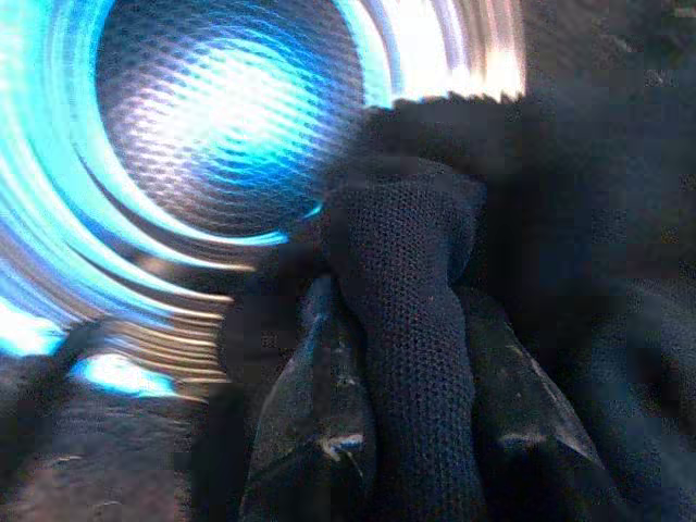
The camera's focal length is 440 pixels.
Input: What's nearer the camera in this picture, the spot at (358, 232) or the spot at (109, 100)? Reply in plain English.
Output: The nearer one is the spot at (358, 232).
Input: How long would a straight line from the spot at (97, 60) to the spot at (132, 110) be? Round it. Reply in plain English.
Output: 2 inches or so.
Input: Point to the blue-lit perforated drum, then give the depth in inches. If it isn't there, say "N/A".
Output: (218, 119), 18 inches
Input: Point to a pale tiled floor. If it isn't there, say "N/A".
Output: N/A
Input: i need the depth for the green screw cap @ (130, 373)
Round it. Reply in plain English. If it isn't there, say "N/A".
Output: N/A
